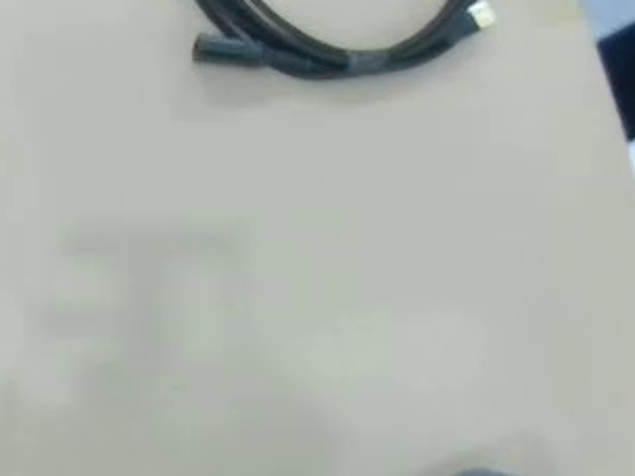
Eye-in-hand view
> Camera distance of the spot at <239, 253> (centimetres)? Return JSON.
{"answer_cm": 35.0}
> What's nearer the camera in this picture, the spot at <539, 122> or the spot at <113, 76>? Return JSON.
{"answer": "spot at <113, 76>"}
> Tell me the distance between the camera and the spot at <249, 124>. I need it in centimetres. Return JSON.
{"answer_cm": 35.7}
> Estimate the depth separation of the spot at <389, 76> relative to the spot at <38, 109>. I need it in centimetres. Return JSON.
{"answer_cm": 5.4}
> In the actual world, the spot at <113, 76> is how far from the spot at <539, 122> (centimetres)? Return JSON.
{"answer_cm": 22.5}
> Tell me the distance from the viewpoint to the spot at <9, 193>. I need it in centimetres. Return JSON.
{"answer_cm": 32.1}
